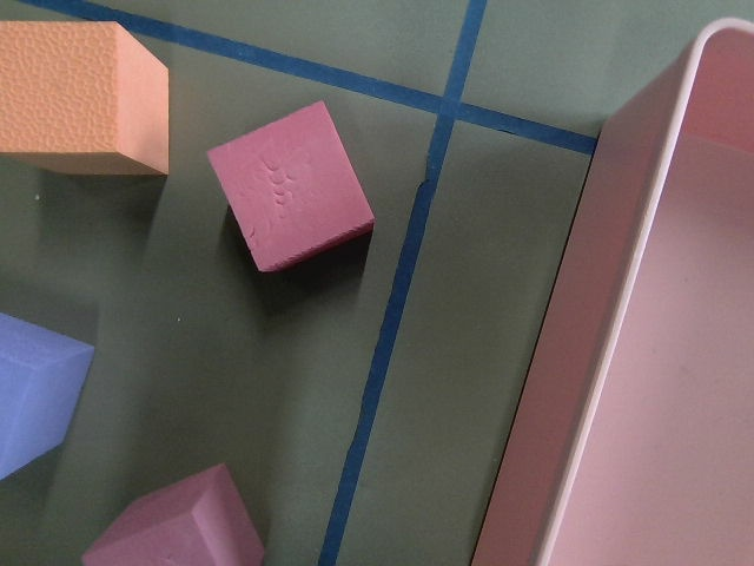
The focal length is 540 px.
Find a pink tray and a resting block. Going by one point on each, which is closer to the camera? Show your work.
Pink tray: at (627, 471), depth ~ 31.0 cm
Resting block: at (286, 176), depth ~ 24.4 cm
Comparison: 24.4 < 31.0
Answer: resting block
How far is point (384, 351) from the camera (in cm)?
30.3
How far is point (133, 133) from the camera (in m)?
0.252
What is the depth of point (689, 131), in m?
0.296
